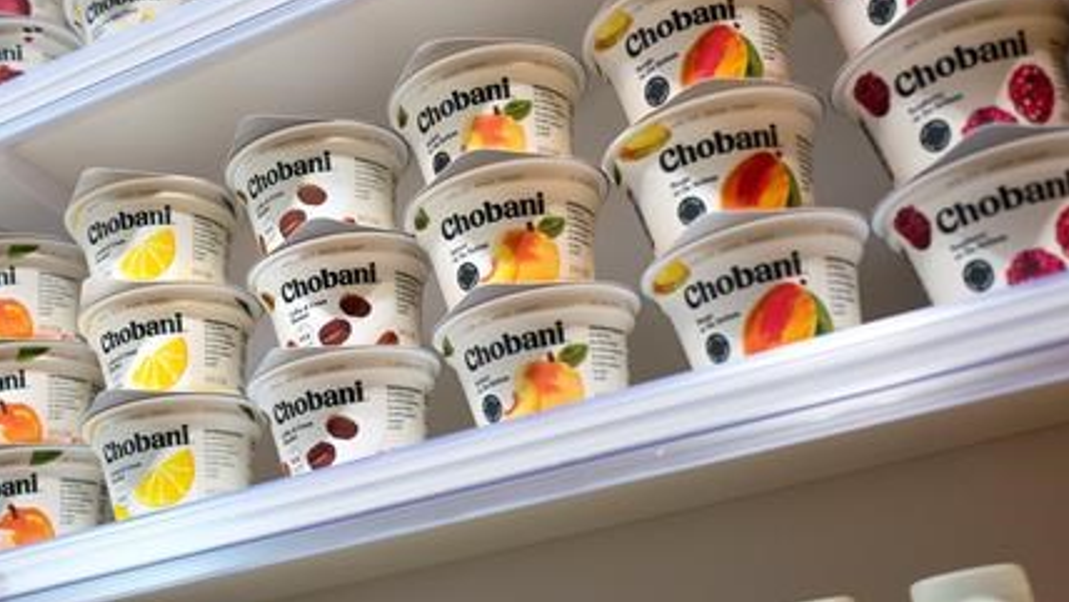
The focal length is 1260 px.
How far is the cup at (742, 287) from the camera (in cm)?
53.5
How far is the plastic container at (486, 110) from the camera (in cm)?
59.9
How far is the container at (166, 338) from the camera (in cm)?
65.4
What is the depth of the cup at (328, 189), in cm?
64.5
